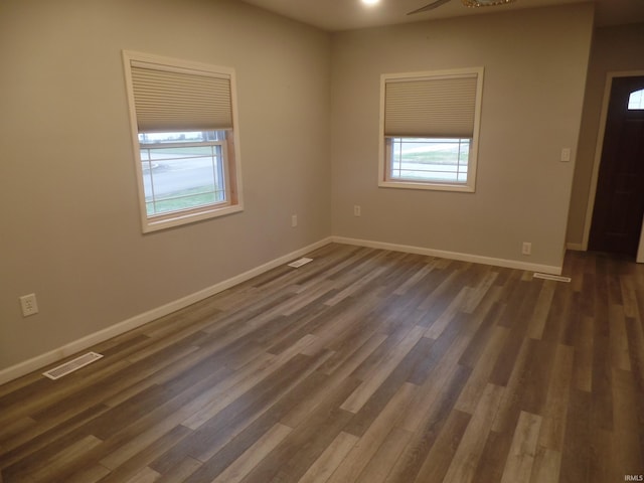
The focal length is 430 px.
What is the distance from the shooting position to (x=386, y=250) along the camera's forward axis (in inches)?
206

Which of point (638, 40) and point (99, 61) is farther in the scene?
point (638, 40)

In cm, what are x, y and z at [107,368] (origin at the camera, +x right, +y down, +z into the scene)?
(-134, 80, 266)

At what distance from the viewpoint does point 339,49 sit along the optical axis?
5.00 metres

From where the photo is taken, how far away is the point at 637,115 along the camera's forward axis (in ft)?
15.2

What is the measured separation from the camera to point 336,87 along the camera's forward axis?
202 inches

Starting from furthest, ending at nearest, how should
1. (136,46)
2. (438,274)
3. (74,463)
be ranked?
(438,274) → (136,46) → (74,463)

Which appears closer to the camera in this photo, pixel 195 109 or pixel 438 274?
pixel 195 109

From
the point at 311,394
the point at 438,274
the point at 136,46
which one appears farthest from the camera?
the point at 438,274

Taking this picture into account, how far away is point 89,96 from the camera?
106 inches

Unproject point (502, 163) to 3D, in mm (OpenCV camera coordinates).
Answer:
(1842, -795, 4344)

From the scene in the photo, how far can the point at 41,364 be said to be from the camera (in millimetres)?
2672

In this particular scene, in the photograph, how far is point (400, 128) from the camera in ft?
15.8

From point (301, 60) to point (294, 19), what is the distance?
404mm

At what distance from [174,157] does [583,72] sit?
3662 millimetres

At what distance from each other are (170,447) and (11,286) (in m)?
1.39

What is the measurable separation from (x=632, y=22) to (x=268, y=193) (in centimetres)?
415

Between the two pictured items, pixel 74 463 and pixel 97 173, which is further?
pixel 97 173

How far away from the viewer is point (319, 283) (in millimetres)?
4121

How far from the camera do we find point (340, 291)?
12.8 ft

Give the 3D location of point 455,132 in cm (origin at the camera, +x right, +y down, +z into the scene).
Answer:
(141, -116, 451)

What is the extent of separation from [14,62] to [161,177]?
4.02 ft

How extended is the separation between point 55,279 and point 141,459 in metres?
1.36
